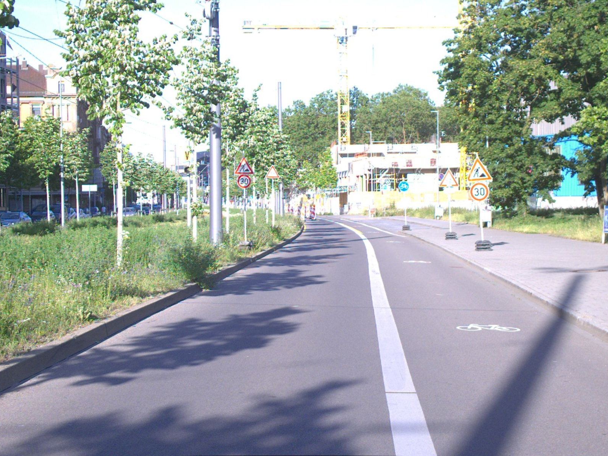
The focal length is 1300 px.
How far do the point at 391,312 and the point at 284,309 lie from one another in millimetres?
1536

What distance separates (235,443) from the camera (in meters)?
8.32

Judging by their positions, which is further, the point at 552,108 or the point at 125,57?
the point at 552,108

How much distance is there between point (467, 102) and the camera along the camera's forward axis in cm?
7724

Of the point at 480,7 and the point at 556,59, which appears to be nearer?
the point at 556,59

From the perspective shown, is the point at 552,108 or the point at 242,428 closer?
the point at 242,428

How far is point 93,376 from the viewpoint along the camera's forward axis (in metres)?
11.4

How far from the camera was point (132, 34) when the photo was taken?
22.7 meters

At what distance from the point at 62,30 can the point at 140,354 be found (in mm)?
10934

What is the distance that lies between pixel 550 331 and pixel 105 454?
9162 mm

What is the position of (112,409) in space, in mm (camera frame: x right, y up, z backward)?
(-1429, -1349, -9705)

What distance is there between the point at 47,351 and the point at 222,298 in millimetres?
8620

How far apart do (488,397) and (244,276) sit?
1586 cm

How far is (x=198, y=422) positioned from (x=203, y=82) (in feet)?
77.7

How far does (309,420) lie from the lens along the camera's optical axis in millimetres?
9290

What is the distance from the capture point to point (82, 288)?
15.2 m

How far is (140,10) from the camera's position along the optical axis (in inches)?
889

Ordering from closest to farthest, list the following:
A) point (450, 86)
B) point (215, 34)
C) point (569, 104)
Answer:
point (215, 34) → point (569, 104) → point (450, 86)

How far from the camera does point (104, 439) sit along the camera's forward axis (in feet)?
27.5

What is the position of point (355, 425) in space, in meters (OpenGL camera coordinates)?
(0.37, -1.38, -9.17)

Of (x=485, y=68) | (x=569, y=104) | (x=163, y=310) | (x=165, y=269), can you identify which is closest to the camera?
(x=163, y=310)

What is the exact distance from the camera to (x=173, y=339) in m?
14.4

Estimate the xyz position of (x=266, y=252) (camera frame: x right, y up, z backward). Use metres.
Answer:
(-1.02, -0.67, -35.65)
